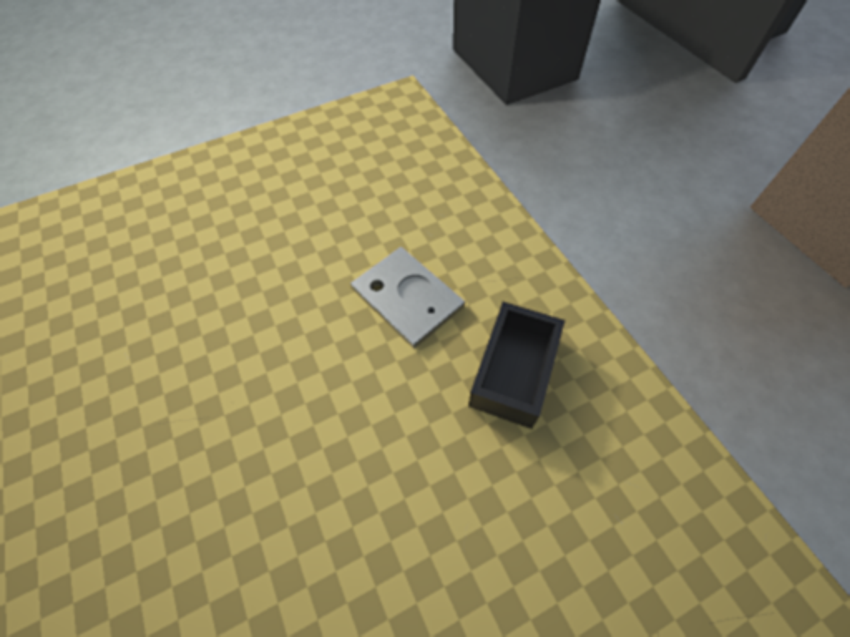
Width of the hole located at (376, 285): 14 mm
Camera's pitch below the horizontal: 60 deg
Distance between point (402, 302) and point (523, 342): 117 mm
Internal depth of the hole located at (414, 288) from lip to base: 4 mm
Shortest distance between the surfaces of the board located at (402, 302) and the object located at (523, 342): 34 mm
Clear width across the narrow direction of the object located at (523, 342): 42 mm
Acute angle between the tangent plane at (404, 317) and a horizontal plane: 1 deg
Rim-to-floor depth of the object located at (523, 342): 27 mm
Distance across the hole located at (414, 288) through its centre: 33 mm
